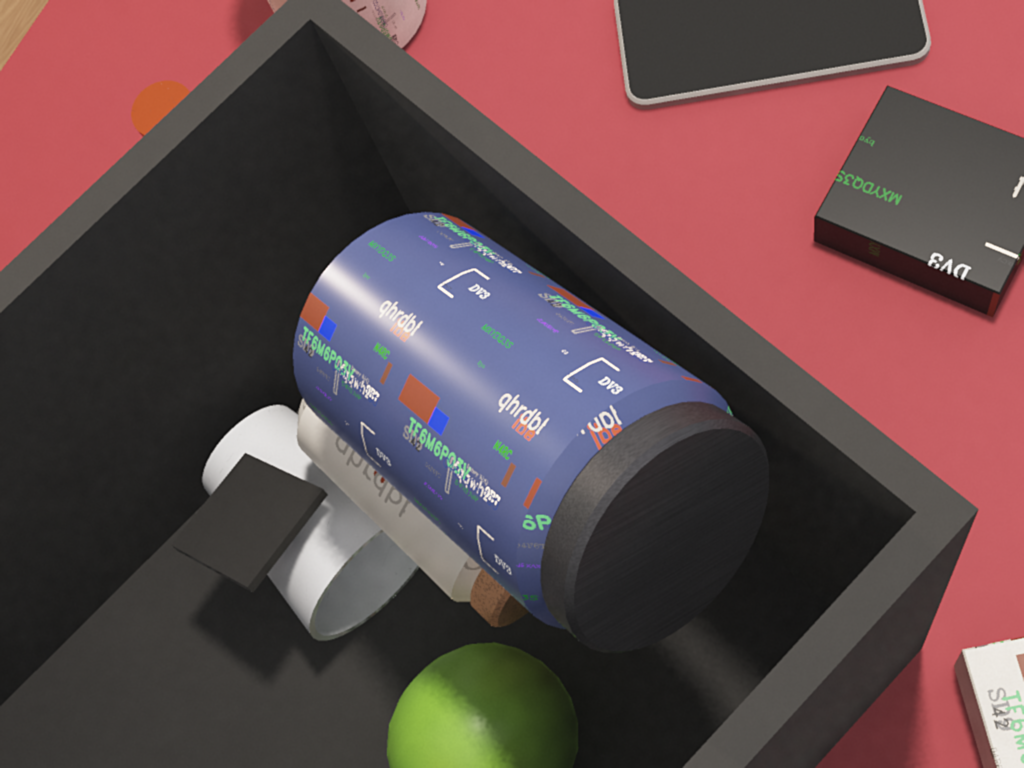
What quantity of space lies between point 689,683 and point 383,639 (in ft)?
0.46

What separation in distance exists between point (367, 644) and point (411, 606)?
2.6 centimetres

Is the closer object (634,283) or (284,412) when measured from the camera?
(634,283)

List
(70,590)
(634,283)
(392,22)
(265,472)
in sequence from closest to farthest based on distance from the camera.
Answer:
(634,283)
(265,472)
(70,590)
(392,22)

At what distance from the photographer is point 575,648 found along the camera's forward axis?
0.67 metres

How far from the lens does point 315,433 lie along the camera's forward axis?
60.1cm

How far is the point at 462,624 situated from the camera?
687 mm

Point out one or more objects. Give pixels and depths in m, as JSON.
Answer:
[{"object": "tile", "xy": [249, 521], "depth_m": 0.632}, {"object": "box", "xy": [931, 201], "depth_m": 0.693}]

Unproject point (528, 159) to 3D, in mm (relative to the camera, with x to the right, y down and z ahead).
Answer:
(6, -76, 515)

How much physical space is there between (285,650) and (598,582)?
29.6cm

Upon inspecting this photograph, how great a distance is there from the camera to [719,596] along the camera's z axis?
671mm

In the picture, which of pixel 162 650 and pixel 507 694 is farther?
pixel 162 650

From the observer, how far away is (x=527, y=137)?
772mm

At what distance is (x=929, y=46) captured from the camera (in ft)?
2.44

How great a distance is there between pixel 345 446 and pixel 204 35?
334 mm

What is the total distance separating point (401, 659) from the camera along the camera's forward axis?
0.69m

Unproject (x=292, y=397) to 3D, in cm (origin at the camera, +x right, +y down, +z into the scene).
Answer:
(-10.4, 0.6, 72.5)

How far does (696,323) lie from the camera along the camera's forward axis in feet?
1.59
